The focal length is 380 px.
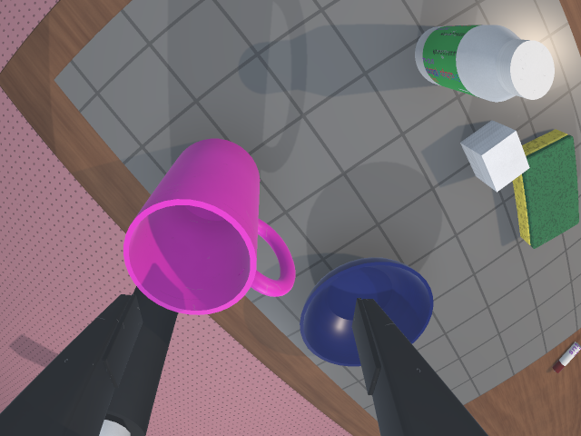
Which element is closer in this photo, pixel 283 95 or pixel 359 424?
pixel 283 95

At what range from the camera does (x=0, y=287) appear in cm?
142.8

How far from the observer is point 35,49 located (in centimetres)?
22.4

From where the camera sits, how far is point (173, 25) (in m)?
0.23

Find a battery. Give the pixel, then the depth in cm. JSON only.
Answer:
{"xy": [566, 357], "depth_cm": 40.8}

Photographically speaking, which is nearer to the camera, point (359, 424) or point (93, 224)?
point (359, 424)

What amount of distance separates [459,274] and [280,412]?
6.025 ft

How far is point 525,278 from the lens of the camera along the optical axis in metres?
0.35

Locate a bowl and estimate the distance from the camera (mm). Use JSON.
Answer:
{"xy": [364, 282], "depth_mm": 327}

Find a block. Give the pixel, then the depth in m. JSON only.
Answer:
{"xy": [496, 154], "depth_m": 0.248}

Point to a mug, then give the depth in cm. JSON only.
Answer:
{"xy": [199, 240], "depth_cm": 26.1}

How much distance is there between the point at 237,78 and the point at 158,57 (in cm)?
5.9

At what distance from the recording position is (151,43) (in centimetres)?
23.4

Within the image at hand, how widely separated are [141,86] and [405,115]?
19.5 centimetres

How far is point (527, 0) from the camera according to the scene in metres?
0.23

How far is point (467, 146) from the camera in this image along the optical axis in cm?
26.8

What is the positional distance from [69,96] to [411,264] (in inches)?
12.55

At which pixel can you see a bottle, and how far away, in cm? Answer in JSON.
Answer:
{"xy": [485, 62], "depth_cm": 16.8}

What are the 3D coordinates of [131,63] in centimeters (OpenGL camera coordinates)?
(-11.3, 11.1, -23.8)

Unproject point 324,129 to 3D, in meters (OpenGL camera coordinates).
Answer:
(0.025, 0.064, -0.270)

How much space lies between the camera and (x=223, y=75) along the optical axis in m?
0.25

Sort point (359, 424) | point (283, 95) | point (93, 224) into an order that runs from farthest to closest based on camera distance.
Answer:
point (93, 224)
point (359, 424)
point (283, 95)

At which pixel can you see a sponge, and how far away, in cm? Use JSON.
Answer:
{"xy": [547, 189], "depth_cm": 27.4}
